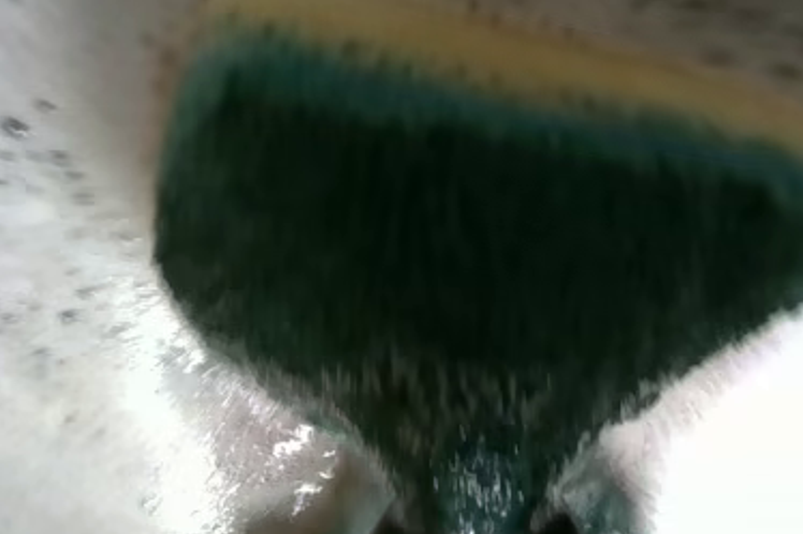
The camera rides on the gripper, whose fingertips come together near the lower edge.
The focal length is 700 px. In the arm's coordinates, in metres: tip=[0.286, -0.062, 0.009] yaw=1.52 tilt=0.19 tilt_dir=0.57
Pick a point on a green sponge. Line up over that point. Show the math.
Green sponge: pixel (497, 243)
Where the gripper would land: (472, 508)
Offset right in the picture ≈ 0.002 m
Offset up in the picture ≈ 0.045 m
Picture right, in the arm's axes = (cos(yaw), sin(yaw)) = (cos(1.52), sin(1.52)) = (0.051, 0.999)
Picture up, in the arm's axes = (-sin(yaw), cos(yaw)) = (-0.999, 0.051)
Move = offset right × picture right + offset up × picture up = 0.002 × (0.051, 0.999) + 0.045 × (-0.999, 0.051) = (-0.045, 0.004) m
Goal = tip + move = (0.286, -0.062) + (-0.045, 0.004) = (0.241, -0.058) m
Distance to move = √((-0.045)² + 0.004²) = 0.045 m
Lined up to begin with (within 0.02 m)? 0.045 ≥ 0.02, so no
